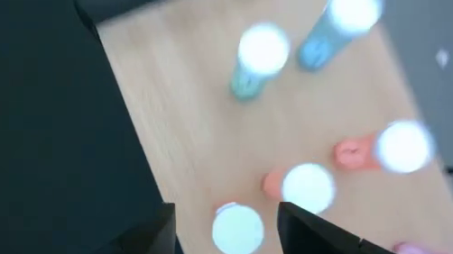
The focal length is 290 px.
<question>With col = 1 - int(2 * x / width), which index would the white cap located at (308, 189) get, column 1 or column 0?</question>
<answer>column 0</answer>
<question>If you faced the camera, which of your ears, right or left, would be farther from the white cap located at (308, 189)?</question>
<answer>right</answer>
